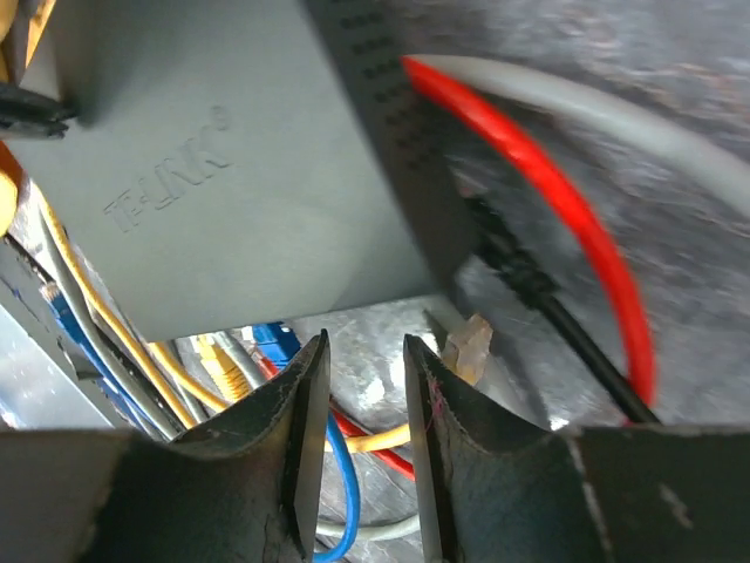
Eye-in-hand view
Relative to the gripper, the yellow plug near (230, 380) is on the left.
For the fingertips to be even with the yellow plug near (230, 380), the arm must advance 14 mm.
